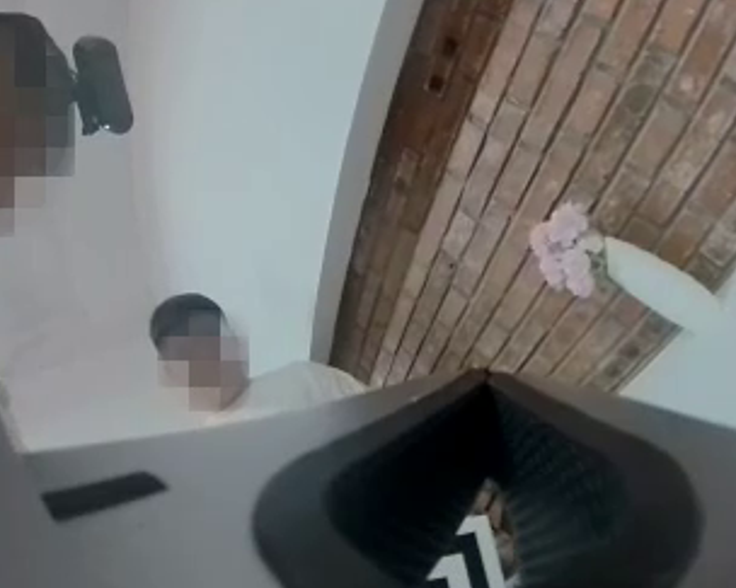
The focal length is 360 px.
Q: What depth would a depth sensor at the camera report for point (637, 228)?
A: Point (637, 228) sits about 0.455 m away.
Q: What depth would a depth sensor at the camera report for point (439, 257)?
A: Point (439, 257) sits about 0.793 m away.
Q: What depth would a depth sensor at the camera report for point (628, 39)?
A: Point (628, 39) sits about 0.335 m away.
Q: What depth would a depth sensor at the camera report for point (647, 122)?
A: Point (647, 122) sits about 0.371 m away.
